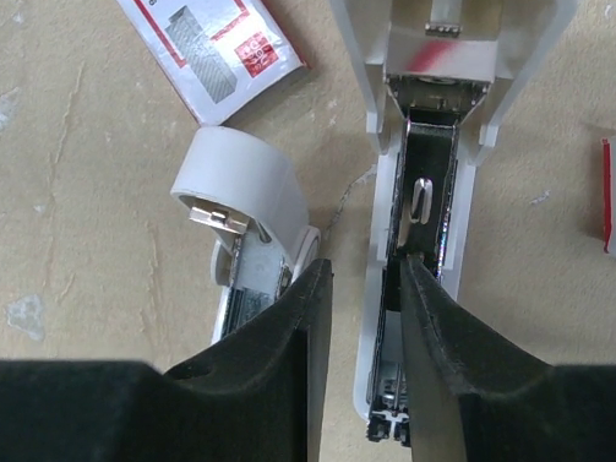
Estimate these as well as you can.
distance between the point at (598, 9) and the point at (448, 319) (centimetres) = 11.3
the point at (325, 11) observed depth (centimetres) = 16.4
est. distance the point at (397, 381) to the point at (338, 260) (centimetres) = 4.4
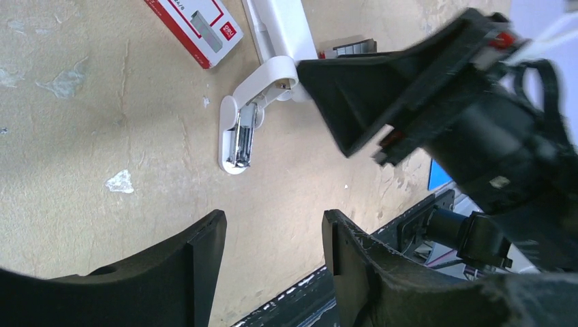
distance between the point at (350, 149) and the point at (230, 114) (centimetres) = 9.8
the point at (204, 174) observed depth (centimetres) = 24.2
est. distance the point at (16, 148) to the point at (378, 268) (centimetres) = 20.3
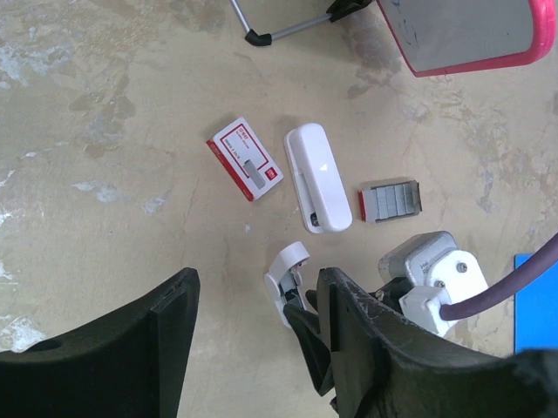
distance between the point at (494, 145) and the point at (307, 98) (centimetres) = 29.9
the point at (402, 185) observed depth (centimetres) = 43.0
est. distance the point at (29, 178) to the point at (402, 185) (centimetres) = 36.2
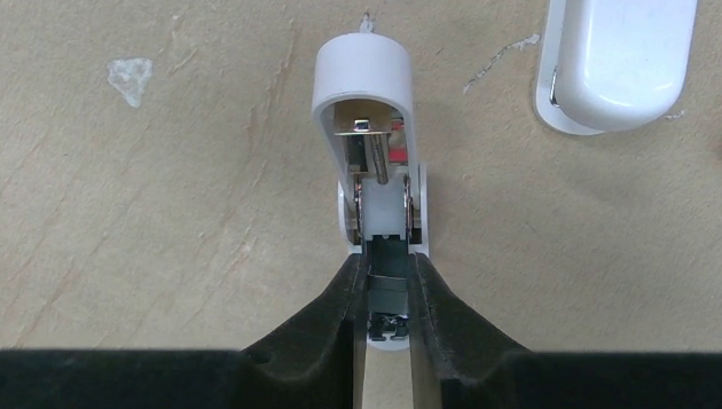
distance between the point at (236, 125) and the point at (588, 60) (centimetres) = 11.6
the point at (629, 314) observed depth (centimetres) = 16.8
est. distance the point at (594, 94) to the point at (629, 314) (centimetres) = 9.1
